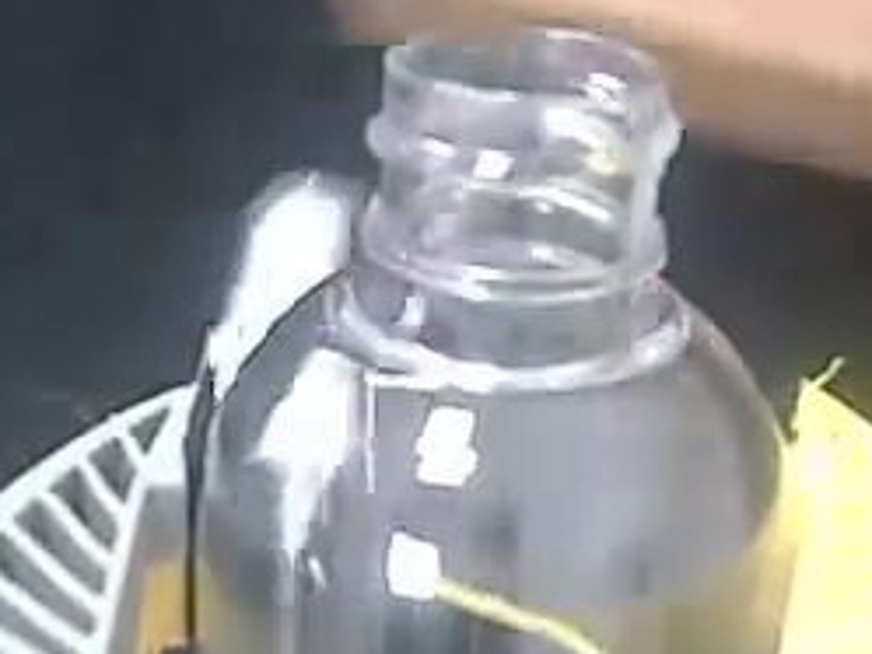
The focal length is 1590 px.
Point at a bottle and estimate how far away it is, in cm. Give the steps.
Position in the image: (488, 564)
Edge pixels: (197, 542), (782, 542)
Size in pixels = 782 - 197 = 585 px
Physical size ≈ 4.4 cm
Depth = focal length × physical size / size in pixels = 1590 × 4.4 / 585 = 12.0 cm
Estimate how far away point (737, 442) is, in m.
0.119
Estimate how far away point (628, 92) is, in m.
0.115
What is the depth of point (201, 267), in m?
0.301
